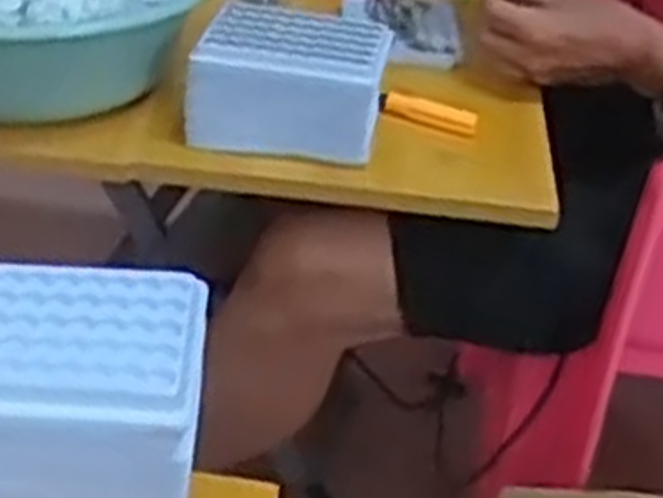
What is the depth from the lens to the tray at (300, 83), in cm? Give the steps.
Opposite edges: (186, 70), (380, 95)
Real size across the line of sight ≈ 13.6 cm
Apparent size = sqrt((380 - 186)^2 + (95 - 70)^2) = 196 px
Focal length ≈ 1290 px
Distance = focal length * real size / apparent size = 1290 * 13.6 / 196 = 89.5 cm
